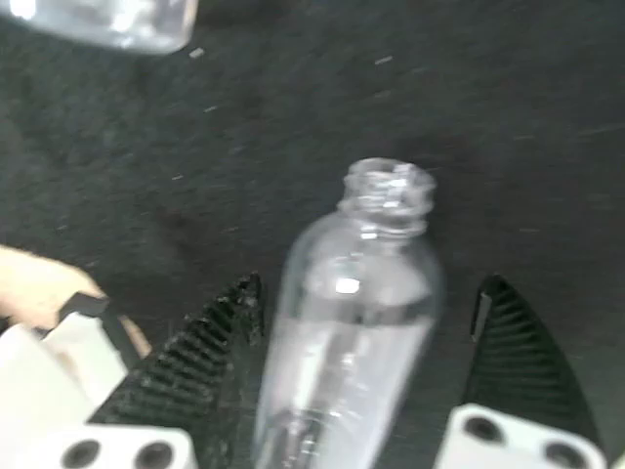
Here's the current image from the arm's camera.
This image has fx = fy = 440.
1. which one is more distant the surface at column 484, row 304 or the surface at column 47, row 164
The surface at column 47, row 164.
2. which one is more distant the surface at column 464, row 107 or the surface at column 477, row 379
The surface at column 464, row 107.
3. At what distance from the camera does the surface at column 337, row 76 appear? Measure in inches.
4.5 in.
